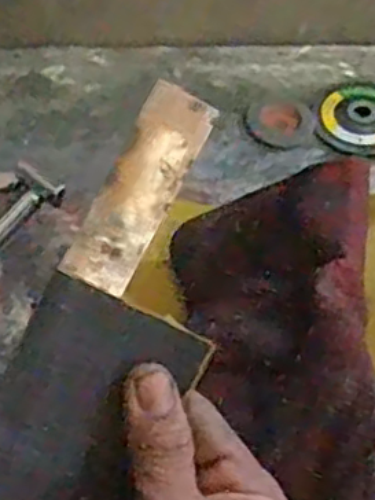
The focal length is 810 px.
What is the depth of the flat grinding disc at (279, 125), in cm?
77.2
